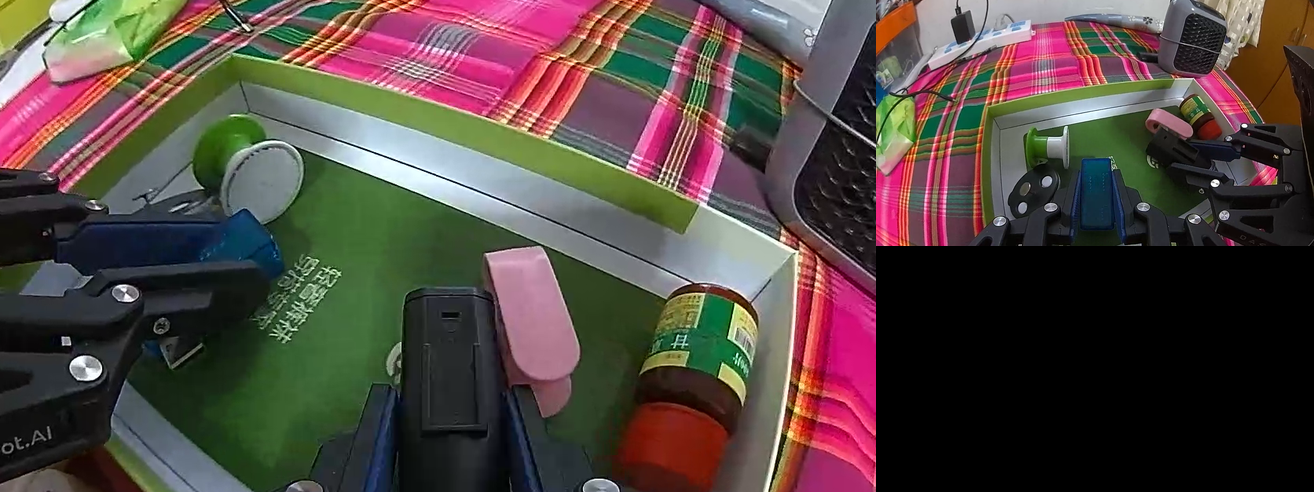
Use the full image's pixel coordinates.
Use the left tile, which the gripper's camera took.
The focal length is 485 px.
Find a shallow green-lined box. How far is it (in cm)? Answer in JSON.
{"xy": [449, 120], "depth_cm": 15.9}
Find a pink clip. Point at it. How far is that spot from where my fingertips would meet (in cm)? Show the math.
Where the fingertips would meet: pixel (449, 412), depth ≈ 12.9 cm
Pink clip: pixel (531, 324), depth ≈ 12.0 cm
Forward = object depth - fingertip depth = 12.0 - 12.9 = -0.9 cm
Right of the fingertips ≈ 2.1 cm
Down from the fingertips ≈ -2.5 cm
Total distance = √(forward² + right² + down²) = √((-0.9)² + 2.1² + (-2.5)²) = 3.4 cm
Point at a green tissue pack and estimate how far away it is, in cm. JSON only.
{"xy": [119, 14], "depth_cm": 24.5}
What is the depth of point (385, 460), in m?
0.094
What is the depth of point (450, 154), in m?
0.171
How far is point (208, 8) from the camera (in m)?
0.305
